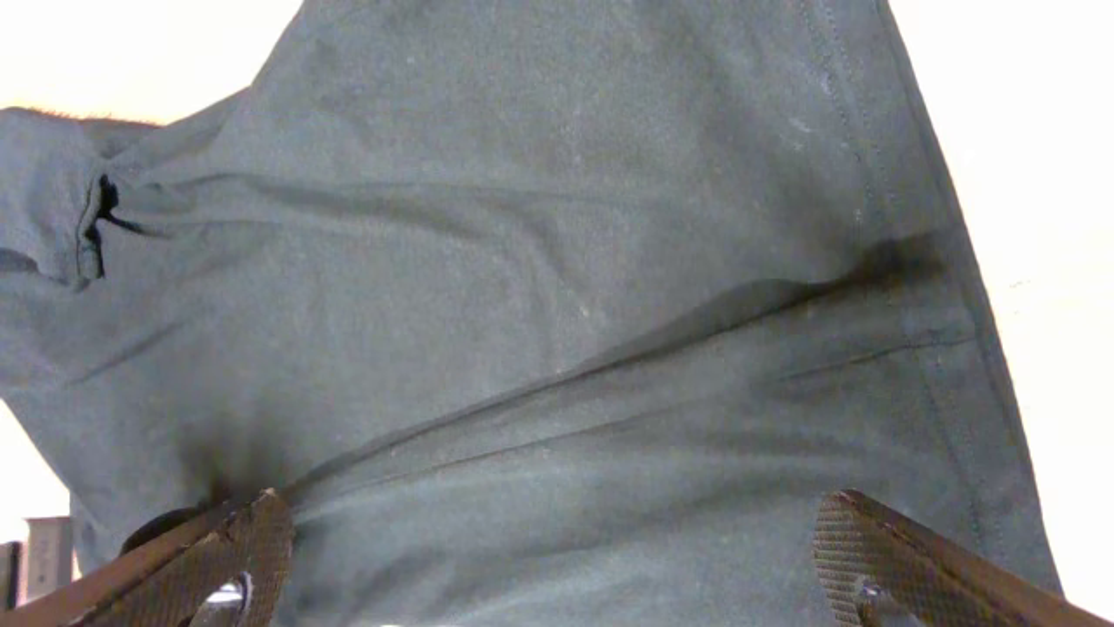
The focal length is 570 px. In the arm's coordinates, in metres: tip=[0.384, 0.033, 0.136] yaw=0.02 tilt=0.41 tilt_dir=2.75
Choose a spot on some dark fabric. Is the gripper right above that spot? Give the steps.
Dark fabric: at (531, 277)
Where the gripper would land: (688, 310)
Gap right in the image ~ -0.069 m
Gap up in the image ~ 0.007 m
Image right, in the arm's axes = (cos(yaw), sin(yaw)) = (cos(0.02), sin(0.02)) = (1.000, 0.020)
Image up, in the arm's axes = (-sin(yaw), cos(yaw)) = (-0.020, 1.000)
Move = gap right * image right + gap up * image up = -0.069 * (1.000, 0.020) + 0.007 * (-0.020, 1.000) = (-0.069, 0.006) m
Target = tip + move = (0.384, 0.033) + (-0.069, 0.006) = (0.315, 0.039) m
Distance to move = sqrt((-0.069)**2 + 0.006**2) = 0.069 m
Lined up (within 0.02 m)? 0.069 >= 0.02, so no
